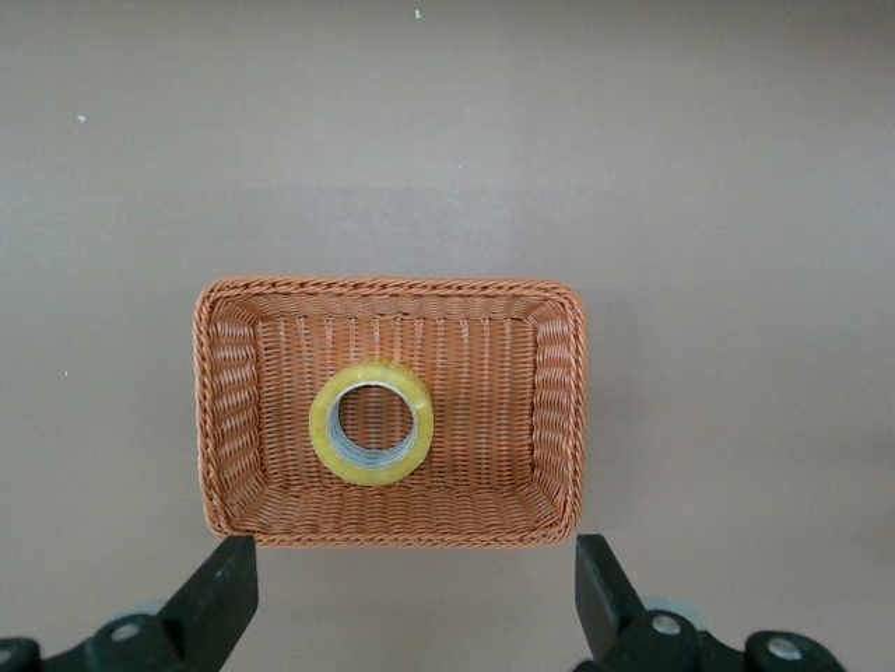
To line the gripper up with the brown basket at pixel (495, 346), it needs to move 52 mm to the right.
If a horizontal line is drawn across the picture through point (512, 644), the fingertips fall above it.
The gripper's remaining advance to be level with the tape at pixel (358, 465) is 328 mm.
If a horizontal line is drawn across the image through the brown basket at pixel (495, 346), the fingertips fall below it.
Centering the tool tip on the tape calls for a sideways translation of 76 mm to the left.
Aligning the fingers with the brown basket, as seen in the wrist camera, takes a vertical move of 26 mm up.
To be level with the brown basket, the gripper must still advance 371 mm.
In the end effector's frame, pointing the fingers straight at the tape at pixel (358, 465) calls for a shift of 76 mm to the left and 80 mm down.
